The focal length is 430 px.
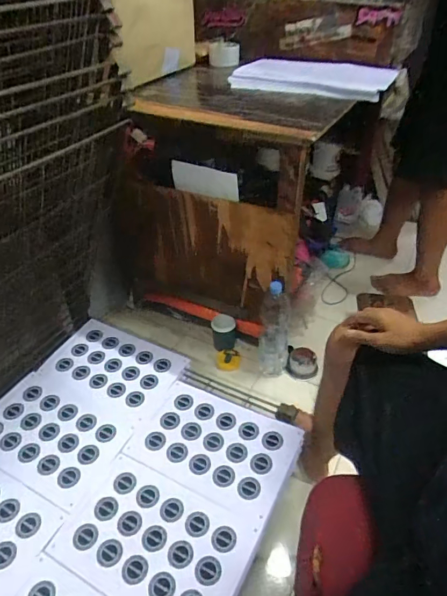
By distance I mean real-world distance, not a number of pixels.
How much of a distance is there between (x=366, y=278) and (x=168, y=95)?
1.044m

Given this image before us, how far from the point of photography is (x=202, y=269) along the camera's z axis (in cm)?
130.5

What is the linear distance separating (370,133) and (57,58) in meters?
1.550

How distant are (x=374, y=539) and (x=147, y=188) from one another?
890 millimetres

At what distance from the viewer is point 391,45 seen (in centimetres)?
108.4

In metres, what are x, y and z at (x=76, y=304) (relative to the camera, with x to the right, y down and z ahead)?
(-0.392, 0.018, 1.133)

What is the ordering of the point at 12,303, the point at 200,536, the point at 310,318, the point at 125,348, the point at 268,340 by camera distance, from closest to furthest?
the point at 200,536 < the point at 12,303 < the point at 125,348 < the point at 268,340 < the point at 310,318

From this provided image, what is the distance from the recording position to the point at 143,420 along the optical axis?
95.0cm

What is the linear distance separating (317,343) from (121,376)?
0.648 m

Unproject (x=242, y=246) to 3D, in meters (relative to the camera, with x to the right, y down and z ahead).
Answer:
(0.051, -0.142, 1.162)

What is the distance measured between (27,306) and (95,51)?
63.3 centimetres

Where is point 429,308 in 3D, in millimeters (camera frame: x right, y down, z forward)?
(913, 47, 1889)

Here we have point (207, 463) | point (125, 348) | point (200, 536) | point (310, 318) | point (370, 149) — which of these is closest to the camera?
point (200, 536)

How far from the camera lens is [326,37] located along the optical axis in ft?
3.568

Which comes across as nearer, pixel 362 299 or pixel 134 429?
pixel 134 429

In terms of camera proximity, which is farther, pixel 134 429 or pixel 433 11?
pixel 433 11

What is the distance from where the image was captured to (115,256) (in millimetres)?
1236

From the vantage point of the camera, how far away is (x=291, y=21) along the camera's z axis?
43.31 inches

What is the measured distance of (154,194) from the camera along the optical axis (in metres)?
1.073

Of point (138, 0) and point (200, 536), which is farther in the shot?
point (138, 0)

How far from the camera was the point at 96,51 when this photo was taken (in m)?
0.625

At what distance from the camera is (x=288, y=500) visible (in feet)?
3.323

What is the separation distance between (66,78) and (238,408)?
0.722 m
